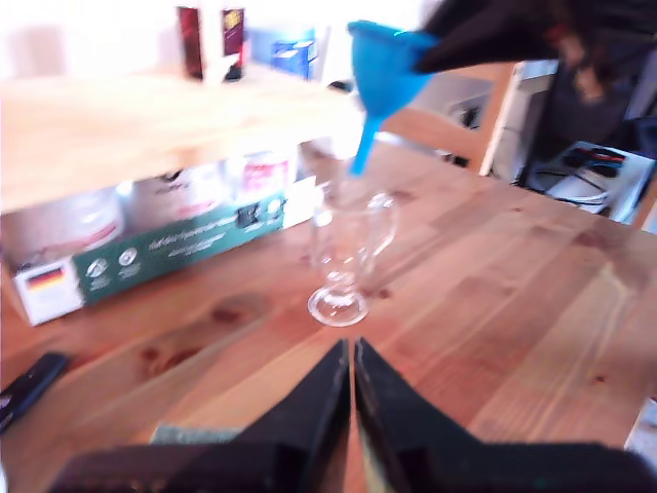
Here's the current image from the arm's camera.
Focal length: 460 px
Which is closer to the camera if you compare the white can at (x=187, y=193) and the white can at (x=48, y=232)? The white can at (x=48, y=232)
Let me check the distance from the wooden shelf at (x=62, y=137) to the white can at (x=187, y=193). 108mm
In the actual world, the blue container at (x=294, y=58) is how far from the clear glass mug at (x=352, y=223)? 433mm
